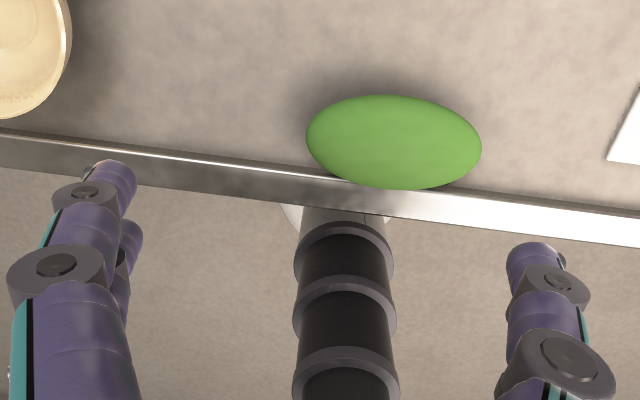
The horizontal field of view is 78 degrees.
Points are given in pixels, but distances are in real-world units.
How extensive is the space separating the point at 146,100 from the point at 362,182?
201mm

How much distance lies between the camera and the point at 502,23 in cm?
30.2

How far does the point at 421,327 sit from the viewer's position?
1471mm

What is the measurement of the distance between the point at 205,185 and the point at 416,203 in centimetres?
19.5

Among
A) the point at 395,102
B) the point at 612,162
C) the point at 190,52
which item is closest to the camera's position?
the point at 395,102

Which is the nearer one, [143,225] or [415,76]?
[415,76]

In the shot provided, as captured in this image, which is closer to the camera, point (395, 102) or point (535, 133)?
point (395, 102)

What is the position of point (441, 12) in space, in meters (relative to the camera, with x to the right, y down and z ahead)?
(0.093, -0.143, 0.301)

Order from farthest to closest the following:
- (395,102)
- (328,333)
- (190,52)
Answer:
(328,333) > (190,52) > (395,102)

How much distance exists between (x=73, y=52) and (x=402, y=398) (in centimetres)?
174.2

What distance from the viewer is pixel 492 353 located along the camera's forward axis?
1.520 meters

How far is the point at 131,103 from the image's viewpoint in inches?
13.55

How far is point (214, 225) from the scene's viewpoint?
4.247ft

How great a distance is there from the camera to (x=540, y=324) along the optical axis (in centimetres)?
6.8

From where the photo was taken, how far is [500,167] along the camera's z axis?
0.358 metres

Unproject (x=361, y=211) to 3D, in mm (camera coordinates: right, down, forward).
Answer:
(39, 11, 369)

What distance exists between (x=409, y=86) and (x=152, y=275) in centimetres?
132.2

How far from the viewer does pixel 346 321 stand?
0.433 metres

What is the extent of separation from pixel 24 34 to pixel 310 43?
0.223m

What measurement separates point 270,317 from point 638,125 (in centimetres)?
133.4

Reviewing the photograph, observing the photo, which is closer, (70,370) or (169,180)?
(70,370)

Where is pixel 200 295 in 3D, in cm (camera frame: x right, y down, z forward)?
(-43.7, 35.0, 144.1)

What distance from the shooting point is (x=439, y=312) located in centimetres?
143.3
